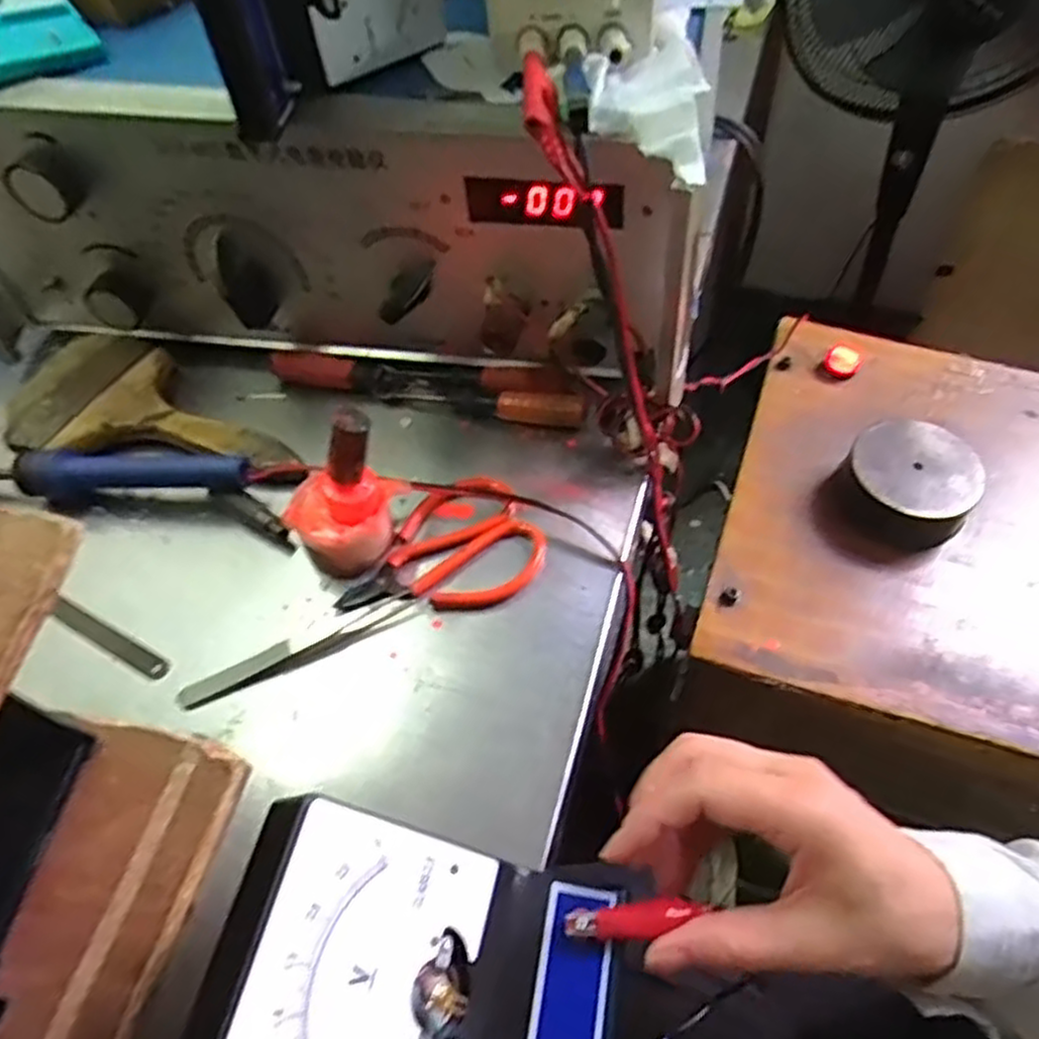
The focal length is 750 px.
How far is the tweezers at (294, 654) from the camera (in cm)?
36.9
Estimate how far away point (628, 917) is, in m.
0.278
